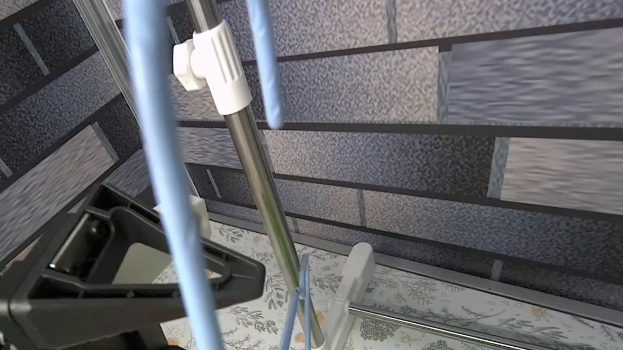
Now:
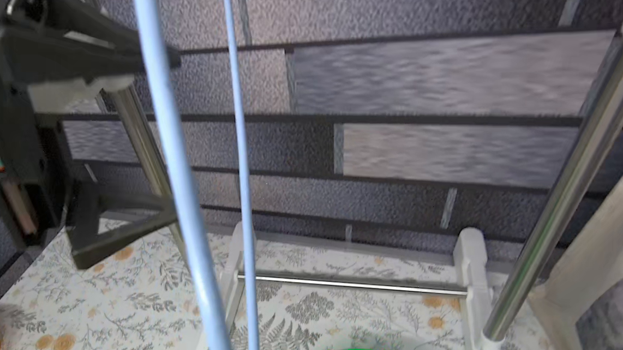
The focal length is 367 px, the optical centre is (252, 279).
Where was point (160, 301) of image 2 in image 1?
[262, 320]
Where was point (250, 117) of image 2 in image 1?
[383, 126]
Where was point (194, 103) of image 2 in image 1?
[320, 111]
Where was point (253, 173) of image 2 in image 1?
[379, 189]
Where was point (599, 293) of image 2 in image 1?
out of view
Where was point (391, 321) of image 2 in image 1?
out of view
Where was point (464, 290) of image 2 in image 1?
out of view
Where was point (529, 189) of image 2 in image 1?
out of view
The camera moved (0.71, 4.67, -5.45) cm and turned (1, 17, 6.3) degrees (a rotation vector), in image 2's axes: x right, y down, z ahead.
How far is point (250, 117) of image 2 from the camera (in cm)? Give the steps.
In image 1: (383, 126)
Lens distortion: small, but non-square pixels can throw off triangulation
Estimated depth ~ 57.7 cm
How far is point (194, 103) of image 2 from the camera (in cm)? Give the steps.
In image 1: (320, 111)
Lens distortion: small, but non-square pixels can throw off triangulation
Estimated depth ~ 59.5 cm
